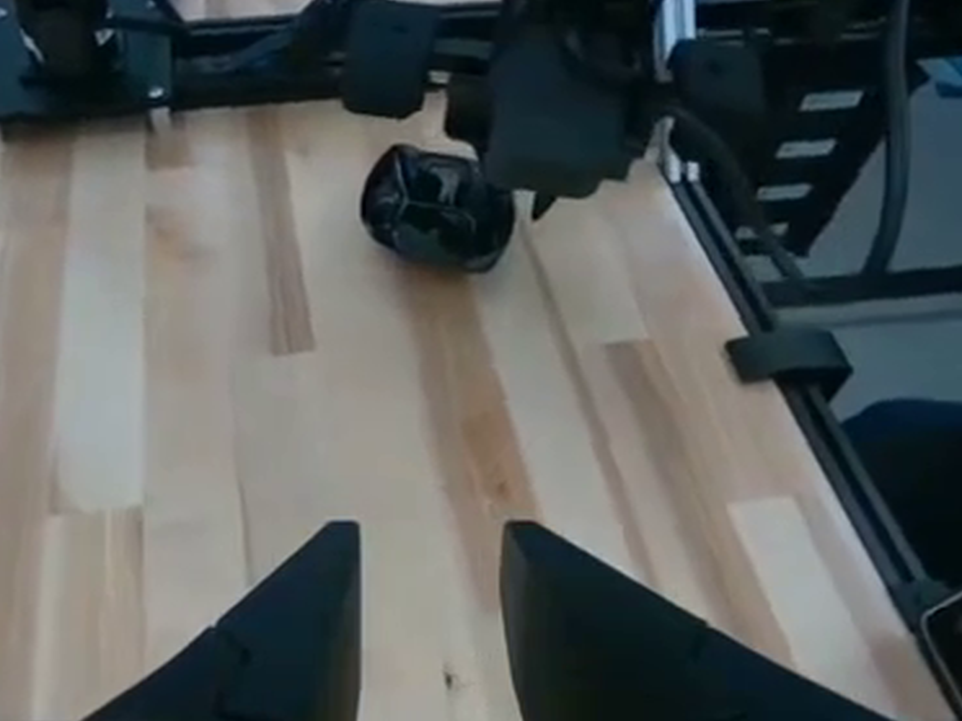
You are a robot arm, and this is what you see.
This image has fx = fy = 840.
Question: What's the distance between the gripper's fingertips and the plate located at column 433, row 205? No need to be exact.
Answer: 359 mm

